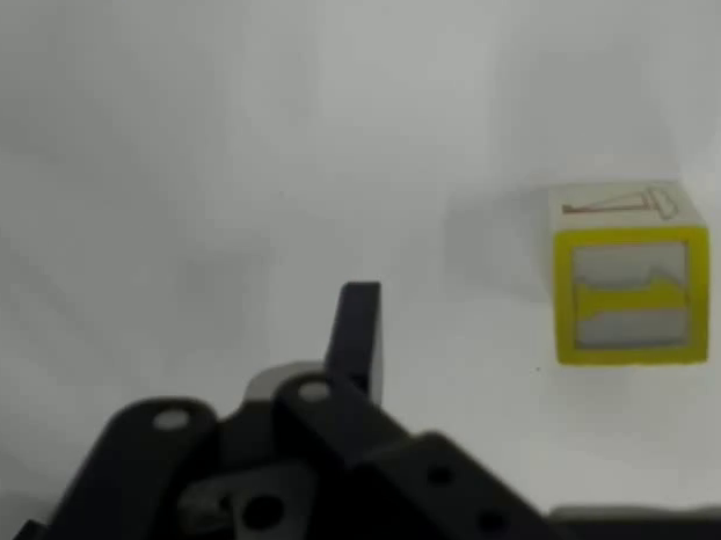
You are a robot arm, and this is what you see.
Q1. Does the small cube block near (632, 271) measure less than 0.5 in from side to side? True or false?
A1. false

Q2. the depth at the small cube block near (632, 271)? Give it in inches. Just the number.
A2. 6.6

